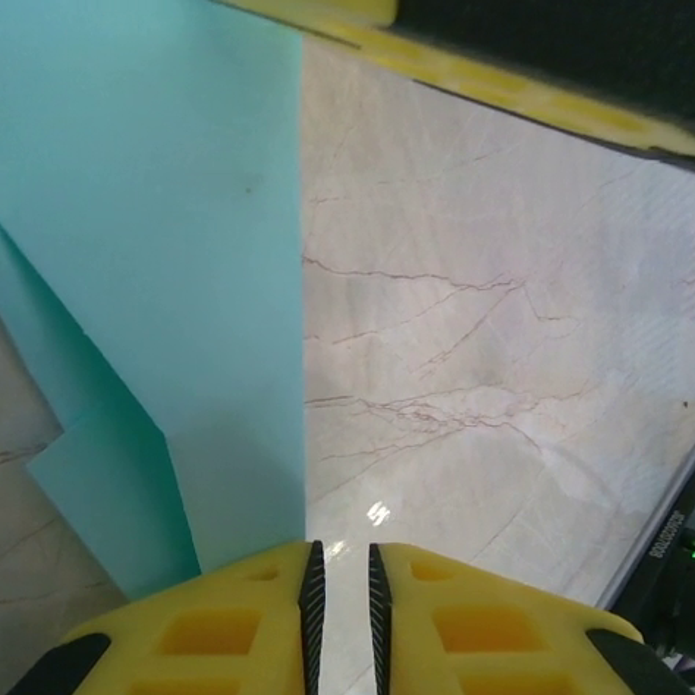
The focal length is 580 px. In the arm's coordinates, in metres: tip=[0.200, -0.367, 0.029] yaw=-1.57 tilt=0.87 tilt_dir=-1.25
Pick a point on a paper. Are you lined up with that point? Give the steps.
Paper: pixel (122, 131)
Spot straight below the gripper: (297, 548)
Offset right in the image ≈ -0.026 m
Offset up in the image ≈ 0.066 m
Image right, in the arm's axes = (cos(yaw), sin(yaw)) = (cos(-1.57), sin(-1.57)) = (0.001, -1.000)
Image up, in the arm's axes = (-sin(yaw), cos(yaw)) = (1.000, 0.001)
Move = offset right * image right + offset up * image up = -0.026 * (0.001, -1.000) + 0.066 * (1.000, 0.001) = (0.066, 0.026) m
Target = tip + move = (0.200, -0.367) + (0.066, 0.026) = (0.266, -0.341) m
Length of the move = sqrt(0.066^2 + 0.026^2) = 0.071 m
Lined up (within 0.02 m)? 0.071 >= 0.02, so no
